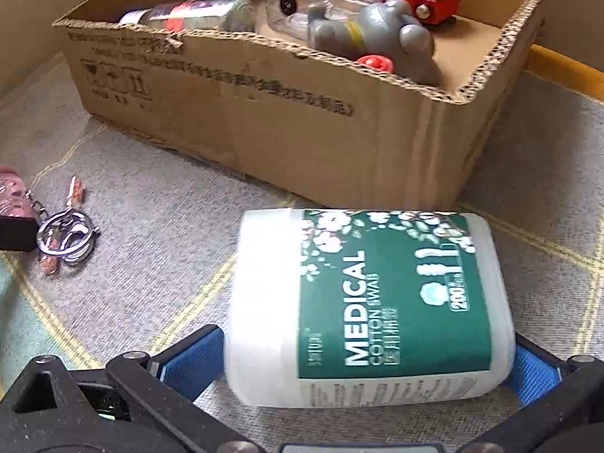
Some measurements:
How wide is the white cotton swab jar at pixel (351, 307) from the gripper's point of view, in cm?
About 8.1 centimeters.

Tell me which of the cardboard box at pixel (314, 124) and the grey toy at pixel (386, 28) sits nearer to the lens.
The cardboard box.

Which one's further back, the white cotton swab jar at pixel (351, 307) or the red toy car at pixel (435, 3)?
The red toy car.

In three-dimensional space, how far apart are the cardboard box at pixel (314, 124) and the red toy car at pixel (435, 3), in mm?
About 184 millimeters.

